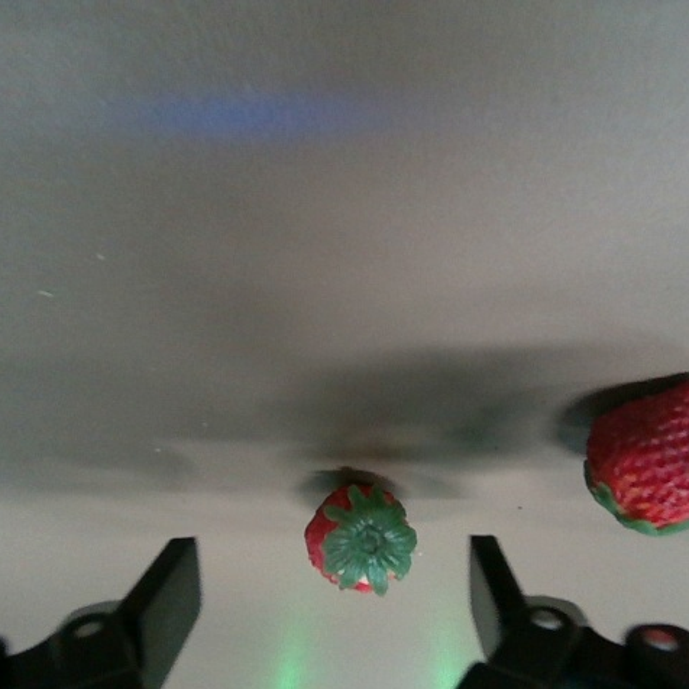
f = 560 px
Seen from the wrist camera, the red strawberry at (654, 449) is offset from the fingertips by 8 cm right.
